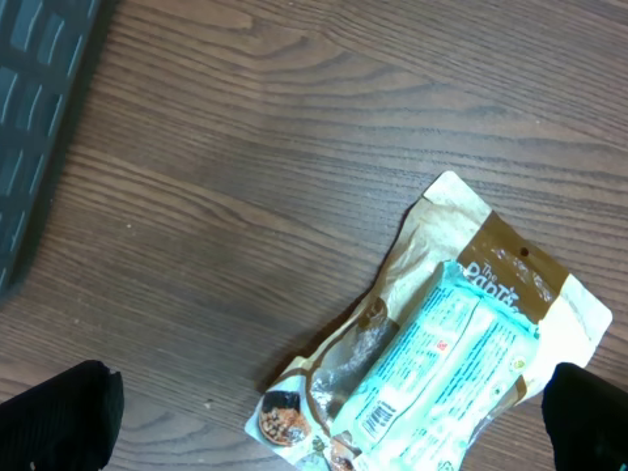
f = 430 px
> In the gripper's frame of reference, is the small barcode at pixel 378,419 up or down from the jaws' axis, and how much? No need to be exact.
You'd move 14cm down.
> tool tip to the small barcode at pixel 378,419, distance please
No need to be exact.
I estimate 18cm.
